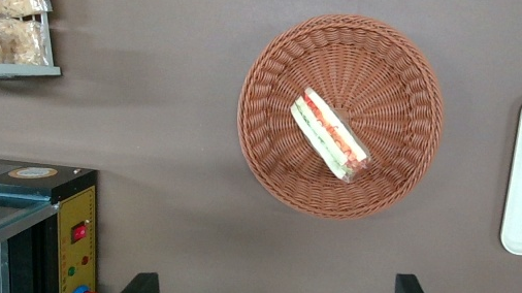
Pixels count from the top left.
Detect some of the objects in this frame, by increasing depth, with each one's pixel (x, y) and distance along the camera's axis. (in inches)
wrapped sandwich: [344, 154]; 20.4 in
brown wicker basket: [377, 78]; 23.5 in

